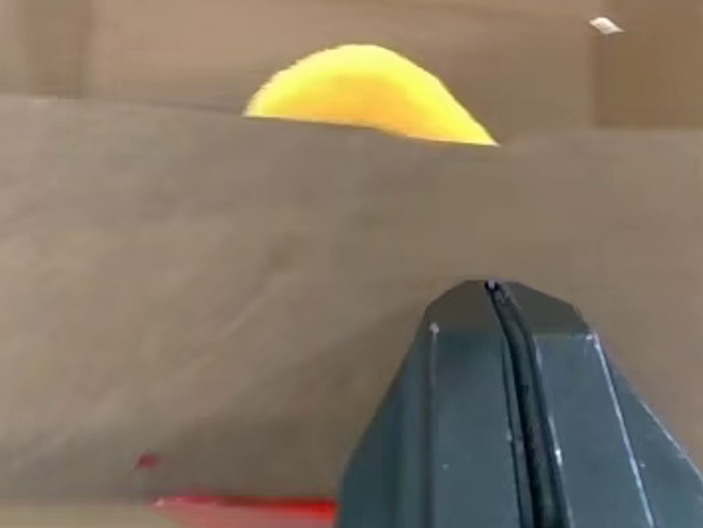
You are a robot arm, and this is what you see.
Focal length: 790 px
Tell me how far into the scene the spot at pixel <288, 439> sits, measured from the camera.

Depth: 10.0 cm.

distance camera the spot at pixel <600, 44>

I'd say 27.6 cm.

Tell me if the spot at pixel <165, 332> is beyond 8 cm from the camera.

yes

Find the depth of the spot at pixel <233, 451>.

Around 9.9 cm.

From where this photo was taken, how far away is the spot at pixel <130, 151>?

11.4 cm or so.

